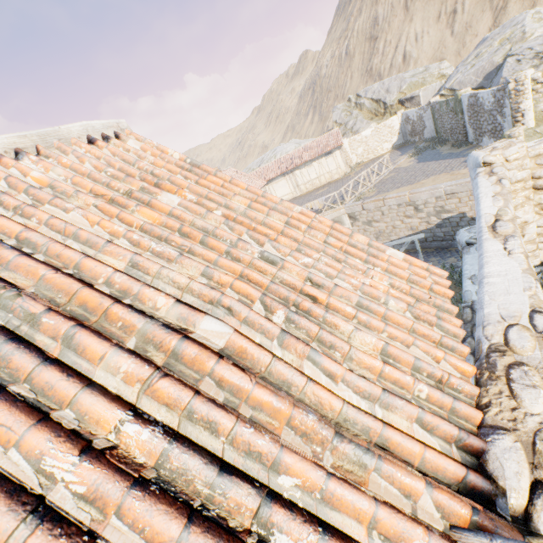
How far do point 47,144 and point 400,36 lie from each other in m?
65.7

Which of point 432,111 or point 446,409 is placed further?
point 432,111

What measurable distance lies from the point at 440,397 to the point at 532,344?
33.3 inches

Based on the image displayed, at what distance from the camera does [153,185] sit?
270cm

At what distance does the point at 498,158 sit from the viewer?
188 inches

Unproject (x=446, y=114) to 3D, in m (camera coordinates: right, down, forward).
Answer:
(13.00, -11.61, 20.14)

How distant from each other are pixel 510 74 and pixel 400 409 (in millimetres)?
23006

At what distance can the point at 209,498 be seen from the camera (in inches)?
41.1

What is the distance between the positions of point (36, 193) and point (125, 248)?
888mm

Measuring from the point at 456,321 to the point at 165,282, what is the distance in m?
2.39

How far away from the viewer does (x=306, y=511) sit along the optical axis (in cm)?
110

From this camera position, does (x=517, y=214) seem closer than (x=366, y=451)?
No

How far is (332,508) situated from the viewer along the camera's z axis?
3.65ft

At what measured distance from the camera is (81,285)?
4.98 feet

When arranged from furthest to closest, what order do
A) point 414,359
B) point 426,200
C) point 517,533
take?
point 426,200 → point 414,359 → point 517,533

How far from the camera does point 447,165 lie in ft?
52.5

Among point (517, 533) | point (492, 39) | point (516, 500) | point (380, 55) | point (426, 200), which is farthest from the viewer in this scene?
point (380, 55)

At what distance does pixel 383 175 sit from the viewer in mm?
20969

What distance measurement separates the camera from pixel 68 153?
268 centimetres

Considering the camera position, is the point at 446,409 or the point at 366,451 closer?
the point at 366,451

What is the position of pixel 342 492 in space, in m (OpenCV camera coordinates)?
(0.29, 0.91, 1.12)

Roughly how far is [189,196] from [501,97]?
17495 mm

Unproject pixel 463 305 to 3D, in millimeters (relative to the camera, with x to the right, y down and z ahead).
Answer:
(3688, 660, 5211)
